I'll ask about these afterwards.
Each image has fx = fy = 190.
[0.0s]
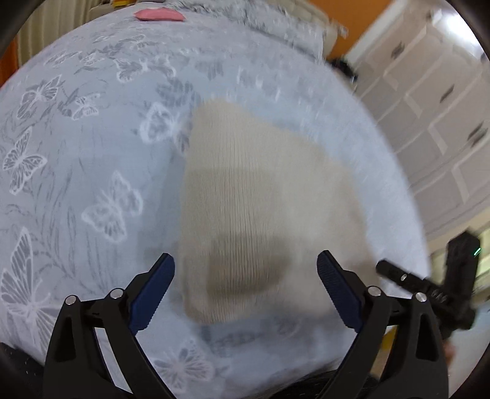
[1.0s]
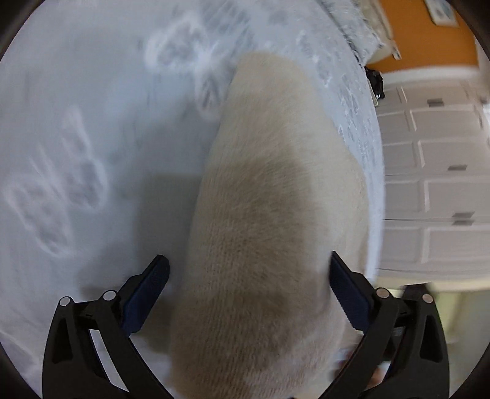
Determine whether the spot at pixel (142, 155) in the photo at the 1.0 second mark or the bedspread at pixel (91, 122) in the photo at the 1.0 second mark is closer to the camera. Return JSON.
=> {"answer": "bedspread at pixel (91, 122) in the photo at the 1.0 second mark"}
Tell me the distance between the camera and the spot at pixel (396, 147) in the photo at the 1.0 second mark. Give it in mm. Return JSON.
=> {"answer_mm": 1338}
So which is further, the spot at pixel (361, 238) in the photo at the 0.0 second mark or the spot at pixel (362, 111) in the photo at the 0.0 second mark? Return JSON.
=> {"answer": "spot at pixel (362, 111) in the photo at the 0.0 second mark"}
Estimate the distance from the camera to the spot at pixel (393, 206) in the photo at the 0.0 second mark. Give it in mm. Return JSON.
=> {"answer_mm": 464}
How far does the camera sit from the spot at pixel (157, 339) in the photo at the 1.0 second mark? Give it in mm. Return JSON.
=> {"answer_mm": 92}
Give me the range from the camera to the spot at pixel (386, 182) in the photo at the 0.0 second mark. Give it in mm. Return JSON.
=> {"answer_mm": 511}
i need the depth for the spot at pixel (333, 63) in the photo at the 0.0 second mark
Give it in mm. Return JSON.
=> {"answer_mm": 1601}
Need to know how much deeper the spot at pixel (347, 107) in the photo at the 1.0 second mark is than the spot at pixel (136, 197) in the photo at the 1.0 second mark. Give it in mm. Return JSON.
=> {"answer_mm": 285}
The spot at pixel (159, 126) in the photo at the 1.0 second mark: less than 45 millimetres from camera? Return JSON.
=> {"answer": false}
